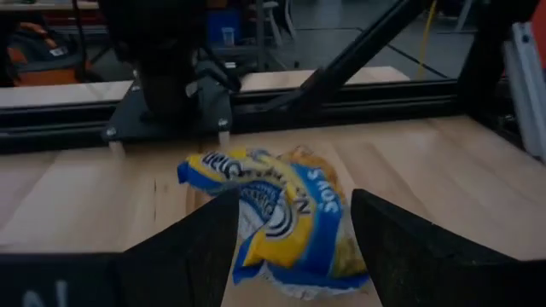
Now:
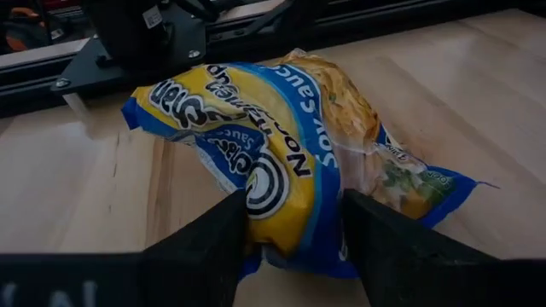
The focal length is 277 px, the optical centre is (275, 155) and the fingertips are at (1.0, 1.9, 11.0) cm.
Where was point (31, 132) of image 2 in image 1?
[76, 169]
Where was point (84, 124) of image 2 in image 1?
[122, 166]
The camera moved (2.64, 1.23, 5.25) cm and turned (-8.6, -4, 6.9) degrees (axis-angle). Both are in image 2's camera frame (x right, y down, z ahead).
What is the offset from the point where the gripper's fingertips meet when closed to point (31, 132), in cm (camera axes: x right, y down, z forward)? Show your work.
In image 1: (76, 169)
Lens distortion: small
With the camera's turn undone = (76, 169) rotated by (8.6, 4, -6.9) degrees = (105, 149)
Disparity in x = 105 - 31 = 74 px
Pixels from centre = 105 - 275 = -170 px
Depth = (focal length × move right - pixels from centre × move ahead) / disparity = (277 × 2.64 - (-170) × 5.25) / 74 = (731.28 - (-892.5)) / 74 = 1623.78 / 74 = 21.9 cm
Right of the camera ≈ -19.5 cm
Down from the camera ≈ -1.9 cm
Offset = (right, down, depth) - fingertips = (-19.5, -1.9, 21.9) - (1.0, 1.9, 11.0) = (-20.5, -3.8, 10.9) cm
Between the fingers? no
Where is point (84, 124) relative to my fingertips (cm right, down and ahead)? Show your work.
In image 1: (122, 166)
Lens distortion: small
With the camera's turn undone = (122, 166) rotated by (8.6, 4, -6.9) degrees = (146, 141)
Disparity in x = 146 - 84 = 62 px
Pixels from centre = 146 - 275 = -129 px
Depth = (focal length × move right - pixels from centre × move ahead) / disparity = (277 × 2.64 - (-129) × 5.25) / 62 = (731.28 - (-677.25)) / 62 = 1408.53 / 62 = 22.7 cm
Right of the camera ≈ -15.8 cm
Down from the camera ≈ -2.6 cm
Offset = (right, down, depth) - fingertips = (-15.8, -2.6, 22.7) - (1.0, 1.9, 11.0) = (-16.8, -4.5, 11.7) cm
Between the fingers? no
